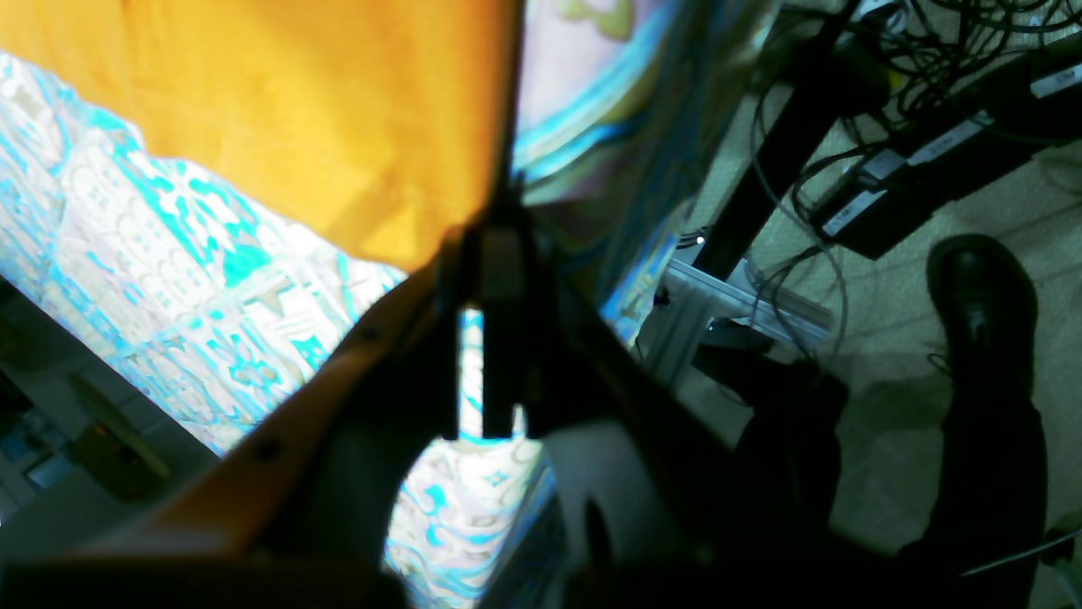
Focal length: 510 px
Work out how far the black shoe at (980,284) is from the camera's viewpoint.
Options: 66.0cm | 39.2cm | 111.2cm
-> 66.0cm
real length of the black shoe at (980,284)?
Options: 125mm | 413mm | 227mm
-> 227mm
